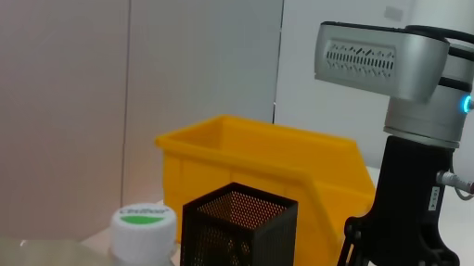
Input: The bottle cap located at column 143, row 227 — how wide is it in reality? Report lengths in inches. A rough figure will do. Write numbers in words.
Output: One inch.
